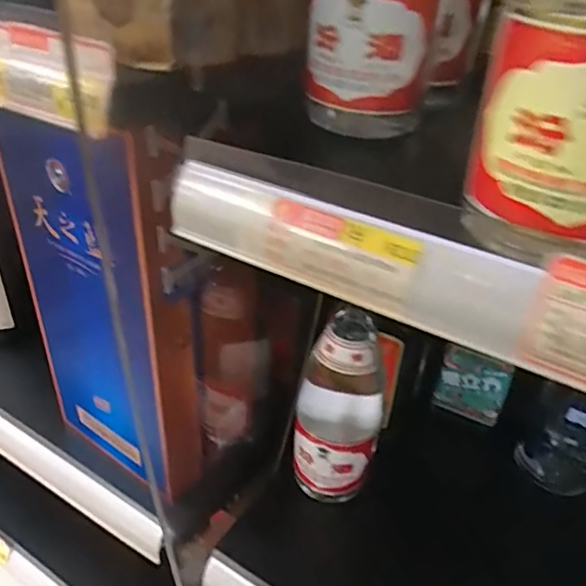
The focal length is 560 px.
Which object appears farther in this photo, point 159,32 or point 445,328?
point 159,32

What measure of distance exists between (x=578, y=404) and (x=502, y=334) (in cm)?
33.0

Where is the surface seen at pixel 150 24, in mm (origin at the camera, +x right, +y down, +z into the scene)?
(-65, -122, 253)

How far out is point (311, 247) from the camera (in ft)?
0.72

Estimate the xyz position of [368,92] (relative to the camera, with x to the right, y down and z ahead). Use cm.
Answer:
(4.0, -10.6, 29.5)

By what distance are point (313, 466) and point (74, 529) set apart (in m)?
0.56

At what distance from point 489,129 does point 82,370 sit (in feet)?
1.35

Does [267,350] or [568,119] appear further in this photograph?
[267,350]

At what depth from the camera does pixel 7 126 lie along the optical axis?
1.123ft

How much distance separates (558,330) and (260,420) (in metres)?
0.40

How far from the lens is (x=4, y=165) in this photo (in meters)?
0.39

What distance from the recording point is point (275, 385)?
1.794 feet

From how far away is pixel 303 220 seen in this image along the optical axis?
0.22 m

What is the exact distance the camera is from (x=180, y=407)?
426 mm

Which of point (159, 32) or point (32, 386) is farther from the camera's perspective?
point (32, 386)

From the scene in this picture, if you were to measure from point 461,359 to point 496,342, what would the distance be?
0.35 metres

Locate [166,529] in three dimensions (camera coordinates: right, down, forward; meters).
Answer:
(-0.103, 0.192, 0.451)

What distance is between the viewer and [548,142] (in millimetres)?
182

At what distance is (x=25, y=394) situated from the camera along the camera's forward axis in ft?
1.96

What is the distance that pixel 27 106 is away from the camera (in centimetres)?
26.6

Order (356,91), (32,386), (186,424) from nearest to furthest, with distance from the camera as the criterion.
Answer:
(356,91)
(186,424)
(32,386)

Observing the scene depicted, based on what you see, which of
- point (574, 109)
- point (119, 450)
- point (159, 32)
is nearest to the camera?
point (574, 109)
